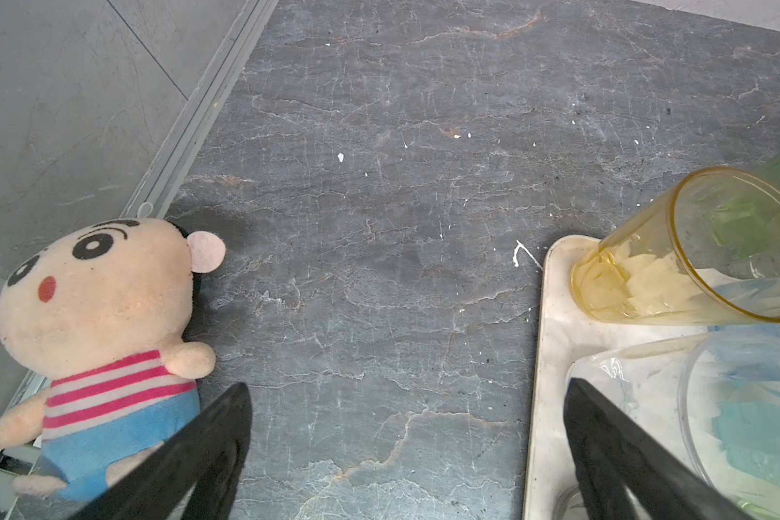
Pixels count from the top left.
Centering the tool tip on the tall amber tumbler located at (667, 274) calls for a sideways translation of 14.6 cm to the right.
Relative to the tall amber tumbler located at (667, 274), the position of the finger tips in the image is lower.
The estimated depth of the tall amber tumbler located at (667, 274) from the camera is 18.4 cm.
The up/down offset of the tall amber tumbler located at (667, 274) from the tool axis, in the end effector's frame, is 2.0 cm down.
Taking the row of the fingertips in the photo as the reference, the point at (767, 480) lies below it.
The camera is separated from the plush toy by 20.5 cm.
